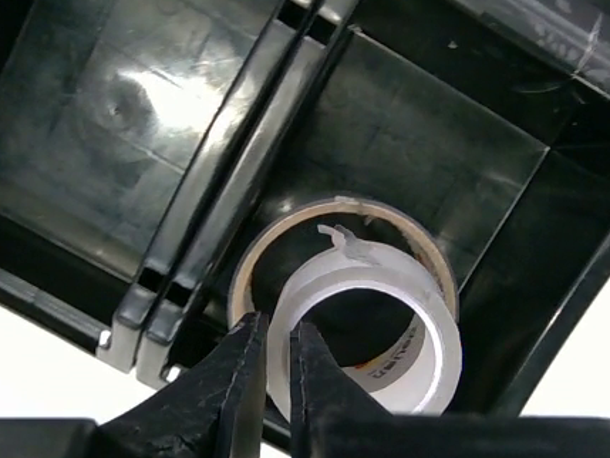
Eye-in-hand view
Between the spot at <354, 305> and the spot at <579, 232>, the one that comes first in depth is the spot at <579, 232>.
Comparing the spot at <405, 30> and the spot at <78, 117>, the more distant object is the spot at <78, 117>.
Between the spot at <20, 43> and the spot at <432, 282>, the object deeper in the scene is the spot at <20, 43>.
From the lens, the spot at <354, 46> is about 238 millimeters away.
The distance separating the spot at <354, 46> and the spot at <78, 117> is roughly 120 millimeters.
